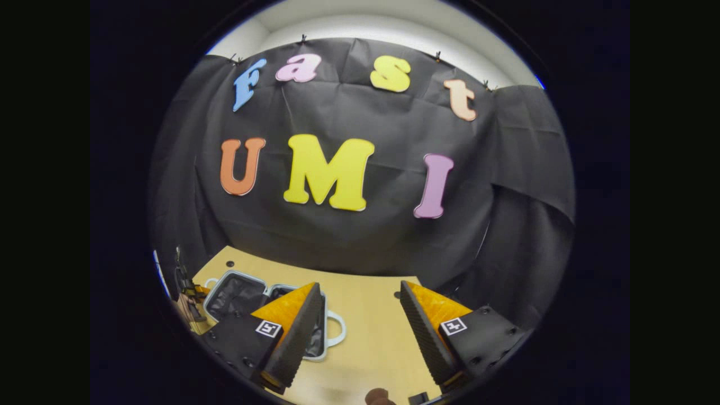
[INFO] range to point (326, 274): 80 centimeters
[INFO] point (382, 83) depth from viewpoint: 62 centimeters
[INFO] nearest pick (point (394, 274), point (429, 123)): Point (429, 123)
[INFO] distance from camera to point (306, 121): 65 centimeters
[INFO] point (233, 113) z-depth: 63 centimeters
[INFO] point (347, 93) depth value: 63 centimeters
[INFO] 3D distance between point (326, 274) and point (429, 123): 94 centimeters
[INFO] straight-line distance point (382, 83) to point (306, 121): 40 centimeters
